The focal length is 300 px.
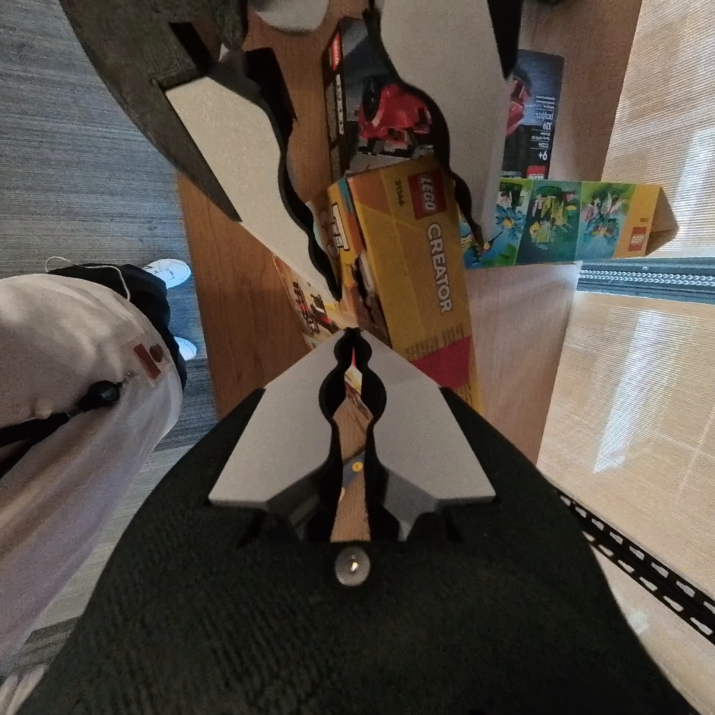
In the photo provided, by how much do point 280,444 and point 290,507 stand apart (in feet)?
0.052

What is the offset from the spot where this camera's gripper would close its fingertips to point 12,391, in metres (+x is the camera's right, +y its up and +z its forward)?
(-0.327, -0.046, 0.133)

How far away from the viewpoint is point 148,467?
4.966 ft

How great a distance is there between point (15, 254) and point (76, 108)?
57.1 cm

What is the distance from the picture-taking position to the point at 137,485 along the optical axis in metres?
1.520

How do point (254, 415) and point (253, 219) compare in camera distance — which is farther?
point (253, 219)

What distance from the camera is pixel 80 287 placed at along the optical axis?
0.463 metres

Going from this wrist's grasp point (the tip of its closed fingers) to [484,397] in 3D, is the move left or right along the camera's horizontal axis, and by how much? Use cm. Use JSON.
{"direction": "right", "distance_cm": 22.8}

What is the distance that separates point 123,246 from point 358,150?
53.31 inches

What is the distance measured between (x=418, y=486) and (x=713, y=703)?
0.758 meters

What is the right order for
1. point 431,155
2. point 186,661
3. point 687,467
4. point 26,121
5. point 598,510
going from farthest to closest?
1. point 26,121
2. point 598,510
3. point 687,467
4. point 431,155
5. point 186,661

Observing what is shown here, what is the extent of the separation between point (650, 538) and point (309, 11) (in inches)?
28.83

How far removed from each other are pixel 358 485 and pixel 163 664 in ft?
1.573

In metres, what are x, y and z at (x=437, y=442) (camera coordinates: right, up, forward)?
(0.020, -0.022, 0.077)

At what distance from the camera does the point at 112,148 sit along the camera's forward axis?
3.670 ft

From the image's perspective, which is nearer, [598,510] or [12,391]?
[12,391]

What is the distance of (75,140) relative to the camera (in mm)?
1080

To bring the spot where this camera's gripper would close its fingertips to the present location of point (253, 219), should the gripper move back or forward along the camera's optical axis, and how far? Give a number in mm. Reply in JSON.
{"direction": "back", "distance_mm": 39}

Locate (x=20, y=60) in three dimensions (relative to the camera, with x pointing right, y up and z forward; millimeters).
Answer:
(-1101, 970, 981)

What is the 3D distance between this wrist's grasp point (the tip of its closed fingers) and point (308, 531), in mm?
426

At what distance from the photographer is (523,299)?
499 mm

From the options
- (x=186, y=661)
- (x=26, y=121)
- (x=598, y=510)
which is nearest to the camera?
(x=186, y=661)

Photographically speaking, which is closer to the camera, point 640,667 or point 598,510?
point 640,667

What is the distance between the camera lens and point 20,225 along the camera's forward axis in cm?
109.5

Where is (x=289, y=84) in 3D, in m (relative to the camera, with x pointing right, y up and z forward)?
(-0.068, 0.273, 0.301)

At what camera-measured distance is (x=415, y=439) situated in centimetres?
7.8

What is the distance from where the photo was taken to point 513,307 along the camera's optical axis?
0.497 meters
